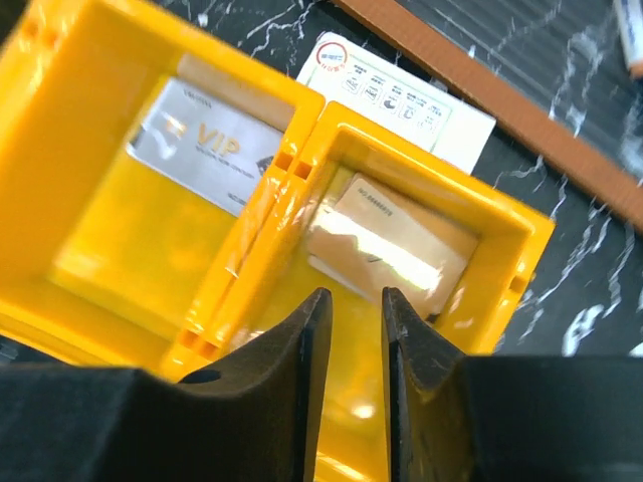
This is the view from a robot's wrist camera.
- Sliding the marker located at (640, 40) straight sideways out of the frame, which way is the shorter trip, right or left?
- Right
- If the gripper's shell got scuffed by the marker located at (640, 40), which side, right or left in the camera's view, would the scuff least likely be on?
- Left
